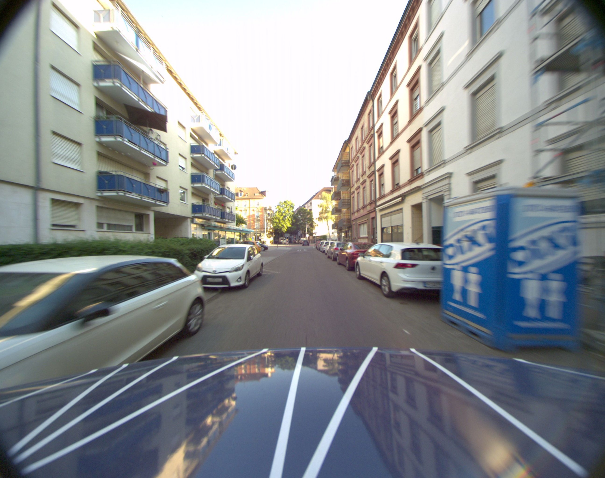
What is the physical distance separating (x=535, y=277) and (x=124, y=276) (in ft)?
17.2

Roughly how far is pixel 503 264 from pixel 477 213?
804 millimetres

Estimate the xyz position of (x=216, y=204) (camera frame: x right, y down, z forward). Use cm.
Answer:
(-993, -426, 2429)

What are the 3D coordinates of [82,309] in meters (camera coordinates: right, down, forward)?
(-2.87, 0.88, 2.76)

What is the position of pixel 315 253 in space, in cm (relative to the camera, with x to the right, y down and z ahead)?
(136, 142, 2526)

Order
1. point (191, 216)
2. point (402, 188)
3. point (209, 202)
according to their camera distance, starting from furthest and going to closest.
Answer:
point (209, 202) > point (191, 216) > point (402, 188)

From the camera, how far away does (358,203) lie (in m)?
25.7

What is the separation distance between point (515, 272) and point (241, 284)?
636 centimetres

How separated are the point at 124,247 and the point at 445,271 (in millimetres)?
9550

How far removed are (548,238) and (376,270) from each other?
3710 mm

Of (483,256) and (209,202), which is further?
(209,202)

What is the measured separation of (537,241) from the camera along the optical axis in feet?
9.12

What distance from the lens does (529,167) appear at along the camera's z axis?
6026 mm

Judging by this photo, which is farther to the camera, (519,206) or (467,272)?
(467,272)

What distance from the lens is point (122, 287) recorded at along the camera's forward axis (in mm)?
2592

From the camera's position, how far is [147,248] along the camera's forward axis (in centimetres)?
800

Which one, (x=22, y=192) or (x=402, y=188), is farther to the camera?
(x=402, y=188)

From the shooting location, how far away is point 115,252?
22.5ft

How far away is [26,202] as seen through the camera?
8048mm

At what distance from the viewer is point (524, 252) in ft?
9.09

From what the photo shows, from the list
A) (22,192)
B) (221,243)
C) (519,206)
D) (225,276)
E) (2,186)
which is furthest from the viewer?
(221,243)

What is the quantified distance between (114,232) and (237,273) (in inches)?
413

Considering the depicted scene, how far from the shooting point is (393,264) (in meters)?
5.40
